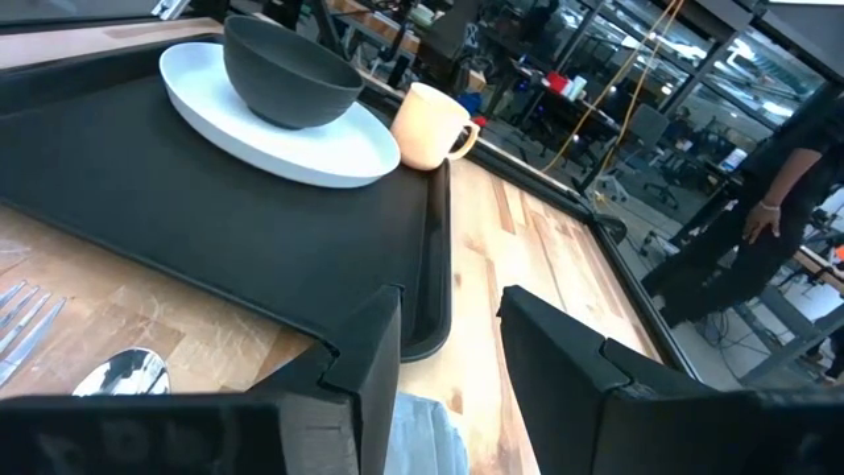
Q: The camera is staying still. Which way should the white plate at (285, 132) move so it's centred from side to side in the photo?
A: right
Q: Is the dark bowl at (292, 73) to the left of the tool center point of the end effector? (yes/no)
A: yes
Q: If the camera-carrying gripper advances 20 cm, do the fingertips stop short of the point even with the white plate at (285, 132)? (yes/no)
A: yes
